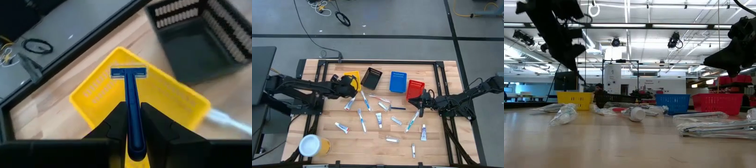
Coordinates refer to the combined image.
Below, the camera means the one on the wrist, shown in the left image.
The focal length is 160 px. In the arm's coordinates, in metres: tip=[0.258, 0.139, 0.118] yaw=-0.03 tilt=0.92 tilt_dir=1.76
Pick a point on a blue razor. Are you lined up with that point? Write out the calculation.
Blue razor: pixel (131, 104)
Spot straight below the gripper: (134, 110)
Error right in the image ≈ 0.000 m
Error up in the image ≈ 0.001 m
Image right, in the arm's axes = (cos(yaw), sin(yaw)) = (cos(-0.03), sin(-0.03)) = (1.000, -0.030)
Image up, in the arm's axes = (-sin(yaw), cos(yaw)) = (0.030, 1.000)
Move = error right × image right + error up × image up = 0.000 × (1.000, -0.030) + 0.001 × (0.030, 1.000) = (0.000, 0.001) m
Goal = tip + move = (0.258, 0.139) + (0.000, 0.001) = (0.258, 0.140) m
Distance to move = √(0.000² + 0.001²) = 0.001 m
Lined up (within 0.02 m)? 0.001 < 0.02, so yes
